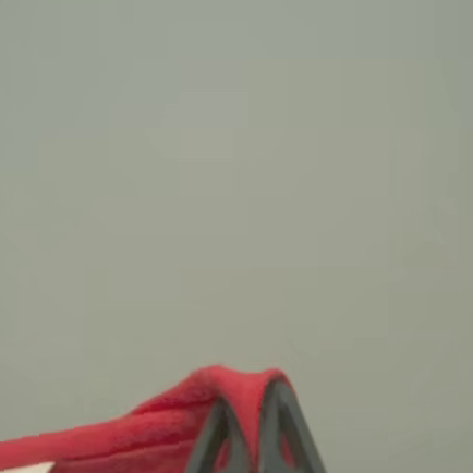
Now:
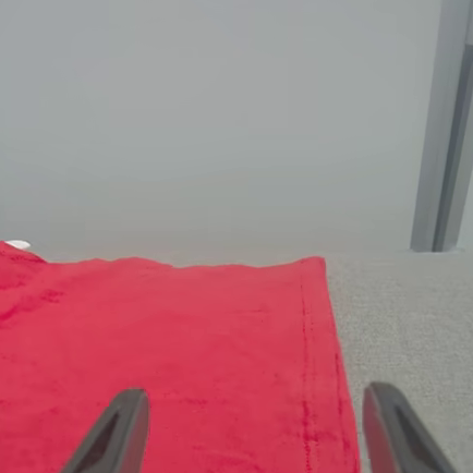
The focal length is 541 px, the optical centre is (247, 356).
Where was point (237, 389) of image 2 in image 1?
out of view
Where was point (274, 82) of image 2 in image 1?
[362, 447]
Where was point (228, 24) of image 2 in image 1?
[314, 404]
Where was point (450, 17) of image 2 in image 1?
out of view
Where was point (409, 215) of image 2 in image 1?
out of view
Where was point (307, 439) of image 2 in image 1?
out of view
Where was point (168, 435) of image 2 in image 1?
out of view
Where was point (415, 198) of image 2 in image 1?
out of view
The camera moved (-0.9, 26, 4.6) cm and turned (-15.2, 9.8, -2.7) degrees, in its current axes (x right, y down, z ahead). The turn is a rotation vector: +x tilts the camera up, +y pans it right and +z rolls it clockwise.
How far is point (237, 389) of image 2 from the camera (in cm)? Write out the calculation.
In image 1: out of view, so can't triangulate
Depth ≈ 27.7 cm
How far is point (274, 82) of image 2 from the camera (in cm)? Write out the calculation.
In image 1: (362, 447)
Lens distortion: small
With the camera's turn undone = (362, 447) rotated by (15.2, -9.8, 2.7) degrees = (266, 305)
Parallax in y = 305 − 82 = 223 px
Pixels from centre = 305 − 356 = -51 px
Depth = (focal length × move down − pixels from centre × move ahead) ÷ parallax = (541 × 26 − (-51) × 4.6) ÷ 223 = (14066 − (-234.6)) ÷ 223 = 14300.6 ÷ 223 = 64.1 cm
